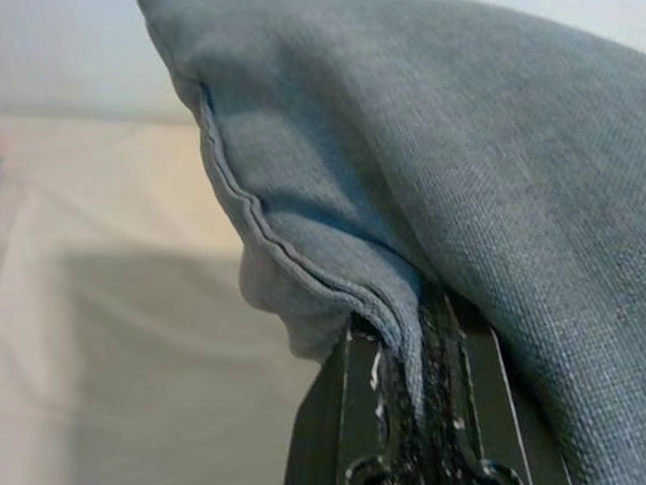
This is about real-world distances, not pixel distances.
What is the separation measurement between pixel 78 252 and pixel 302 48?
0.507 m

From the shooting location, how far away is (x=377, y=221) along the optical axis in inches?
4.19

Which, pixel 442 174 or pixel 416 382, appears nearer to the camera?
pixel 416 382

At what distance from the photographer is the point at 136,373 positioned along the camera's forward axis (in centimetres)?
48.9

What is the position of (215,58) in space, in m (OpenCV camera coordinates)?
(-0.036, -0.062, 0.171)

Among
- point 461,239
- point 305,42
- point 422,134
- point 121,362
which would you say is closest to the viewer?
point 461,239

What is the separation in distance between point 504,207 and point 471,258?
0.014m

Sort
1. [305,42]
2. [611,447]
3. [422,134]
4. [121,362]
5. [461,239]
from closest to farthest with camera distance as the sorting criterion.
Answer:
[611,447] → [461,239] → [422,134] → [305,42] → [121,362]

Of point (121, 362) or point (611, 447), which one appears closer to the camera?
point (611, 447)

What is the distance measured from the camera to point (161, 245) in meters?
0.610

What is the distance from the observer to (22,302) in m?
0.519

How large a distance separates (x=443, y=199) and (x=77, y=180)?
66.2 centimetres

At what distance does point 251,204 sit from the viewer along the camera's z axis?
128 millimetres

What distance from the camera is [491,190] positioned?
0.320 feet

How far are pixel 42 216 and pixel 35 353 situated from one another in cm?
19.1

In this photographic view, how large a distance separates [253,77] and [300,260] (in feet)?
0.249

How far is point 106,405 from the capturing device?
463 mm

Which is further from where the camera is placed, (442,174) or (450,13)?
(450,13)

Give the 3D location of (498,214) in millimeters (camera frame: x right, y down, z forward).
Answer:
(32, -5, 93)

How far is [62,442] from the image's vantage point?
1.427 feet

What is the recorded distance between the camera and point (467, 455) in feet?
0.213

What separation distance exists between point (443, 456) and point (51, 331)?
51.8 cm

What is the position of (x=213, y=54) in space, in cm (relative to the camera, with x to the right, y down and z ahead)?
(-3.7, -6.3, 17.3)
